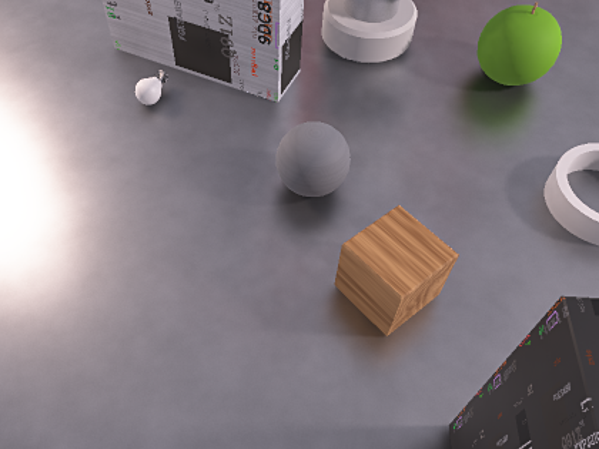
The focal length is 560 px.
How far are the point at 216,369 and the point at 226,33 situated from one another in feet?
0.994

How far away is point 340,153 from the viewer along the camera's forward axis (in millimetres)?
445

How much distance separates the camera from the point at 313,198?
481mm

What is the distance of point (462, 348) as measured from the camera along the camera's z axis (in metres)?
0.404

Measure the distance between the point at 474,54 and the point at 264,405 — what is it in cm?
43.0

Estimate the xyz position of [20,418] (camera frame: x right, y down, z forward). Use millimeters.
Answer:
(-185, 129, 356)

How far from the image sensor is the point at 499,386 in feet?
0.948

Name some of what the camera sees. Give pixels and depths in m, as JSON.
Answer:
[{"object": "ball", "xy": [313, 158], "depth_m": 0.436}, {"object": "bulb", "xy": [150, 89], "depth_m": 0.526}]

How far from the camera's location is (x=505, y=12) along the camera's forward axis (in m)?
0.546

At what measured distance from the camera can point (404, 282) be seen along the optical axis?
0.369 meters

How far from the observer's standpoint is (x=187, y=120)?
20.97 inches

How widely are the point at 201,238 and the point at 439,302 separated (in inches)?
7.54

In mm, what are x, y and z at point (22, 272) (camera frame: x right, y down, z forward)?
(-215, 38, 423)

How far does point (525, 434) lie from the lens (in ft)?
0.837
